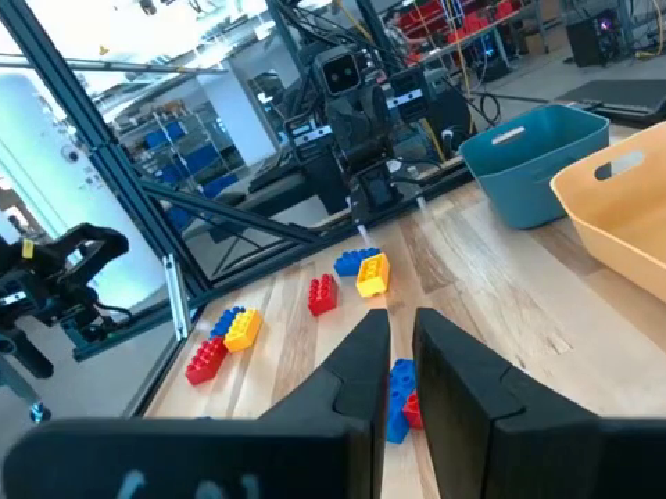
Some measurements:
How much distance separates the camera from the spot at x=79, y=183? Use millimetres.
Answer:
4057 millimetres
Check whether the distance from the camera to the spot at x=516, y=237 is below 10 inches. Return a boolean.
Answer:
False
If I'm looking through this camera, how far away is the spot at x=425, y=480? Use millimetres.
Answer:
278 millimetres
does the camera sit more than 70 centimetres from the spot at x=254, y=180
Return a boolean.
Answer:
True
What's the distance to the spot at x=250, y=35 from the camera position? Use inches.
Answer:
185.8 inches
